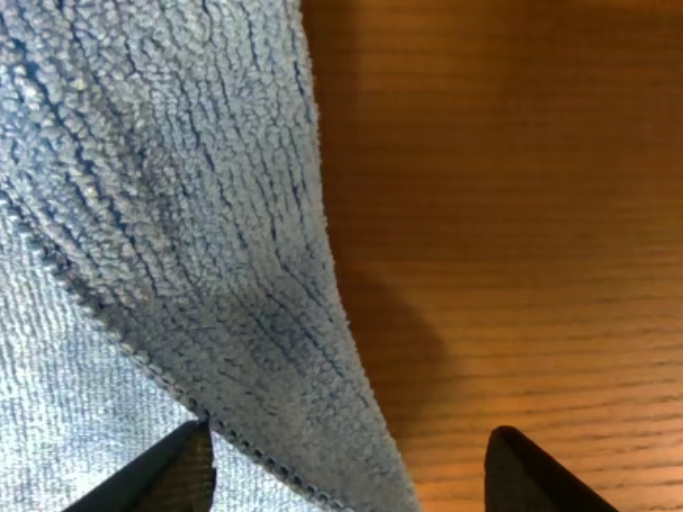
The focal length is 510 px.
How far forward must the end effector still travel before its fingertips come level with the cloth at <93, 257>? 1.7in more.
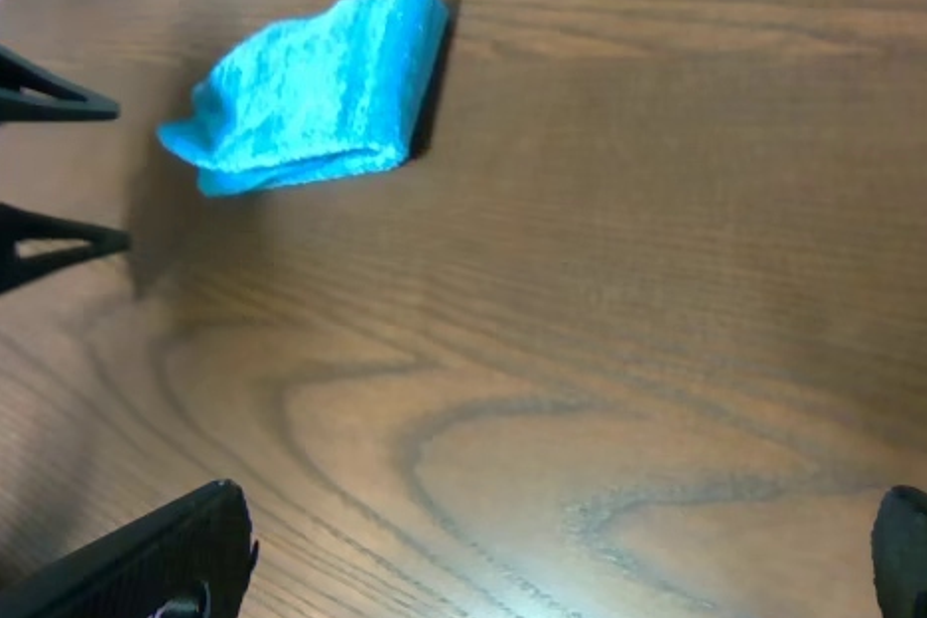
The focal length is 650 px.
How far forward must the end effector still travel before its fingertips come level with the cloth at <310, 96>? 12.1in more.
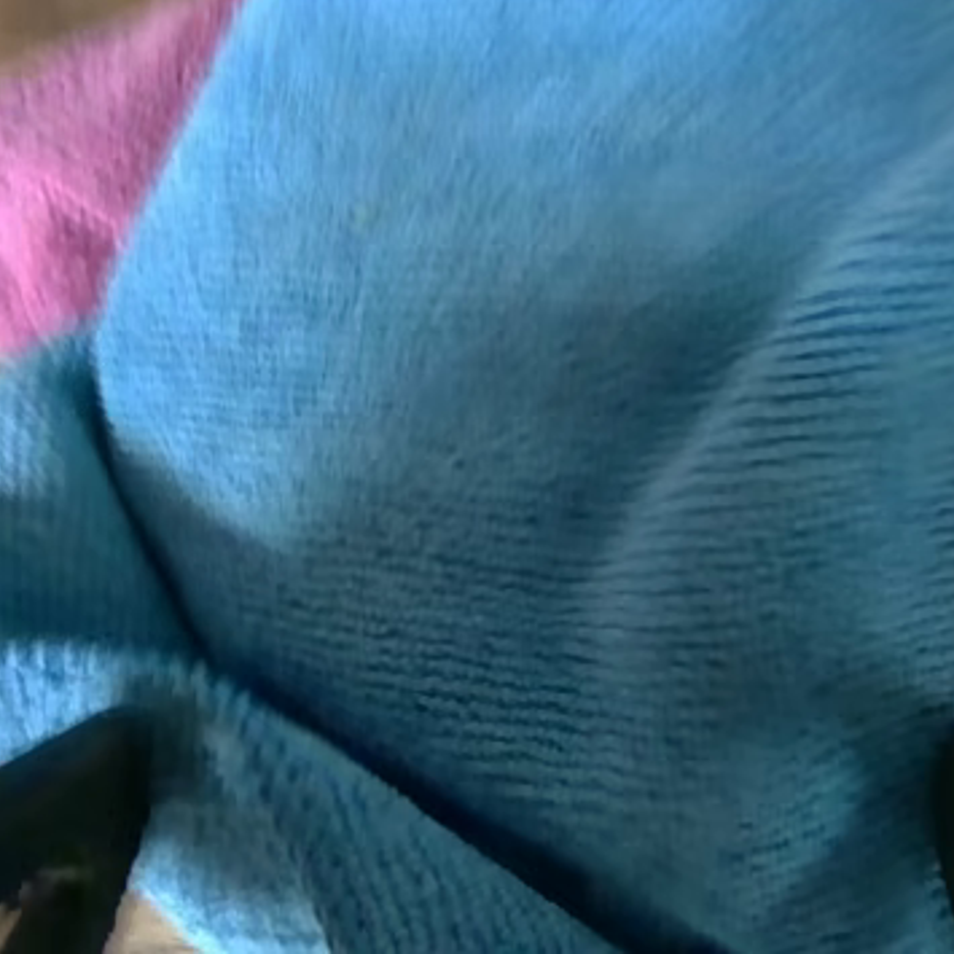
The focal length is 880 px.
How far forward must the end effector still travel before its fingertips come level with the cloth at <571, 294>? 1.1in more.
